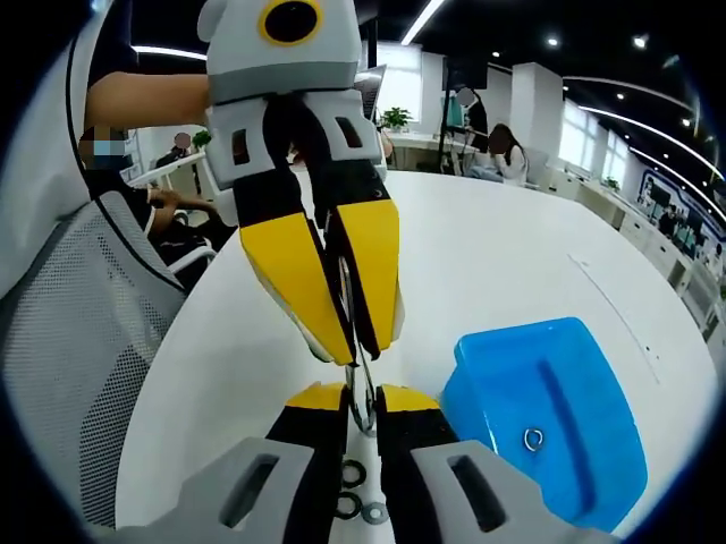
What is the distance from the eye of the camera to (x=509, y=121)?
117.20 inches

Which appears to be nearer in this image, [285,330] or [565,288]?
[285,330]

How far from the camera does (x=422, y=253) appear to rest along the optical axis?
0.973 ft

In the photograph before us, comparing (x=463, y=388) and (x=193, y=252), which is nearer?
(x=463, y=388)

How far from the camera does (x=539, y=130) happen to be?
253.4cm

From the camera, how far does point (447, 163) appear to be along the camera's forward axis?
2.021 meters

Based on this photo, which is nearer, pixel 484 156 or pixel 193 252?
pixel 193 252

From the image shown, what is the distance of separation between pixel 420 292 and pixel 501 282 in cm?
10.9

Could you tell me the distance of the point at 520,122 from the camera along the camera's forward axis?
272.9 cm

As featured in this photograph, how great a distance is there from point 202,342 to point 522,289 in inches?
13.43

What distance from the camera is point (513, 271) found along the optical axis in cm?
27.0

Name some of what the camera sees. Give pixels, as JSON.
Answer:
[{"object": "mesh chair", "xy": [79, 328]}, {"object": "tweezers", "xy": [357, 376]}]

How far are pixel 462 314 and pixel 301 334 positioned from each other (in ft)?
0.482

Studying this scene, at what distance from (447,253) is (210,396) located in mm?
300

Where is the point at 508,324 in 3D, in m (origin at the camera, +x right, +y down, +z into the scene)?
(0.140, 0.046, 0.200)

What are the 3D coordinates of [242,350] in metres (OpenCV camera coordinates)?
(-0.100, 0.060, 0.172)

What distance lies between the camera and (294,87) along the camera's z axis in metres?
0.089

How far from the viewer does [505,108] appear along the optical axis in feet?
9.999
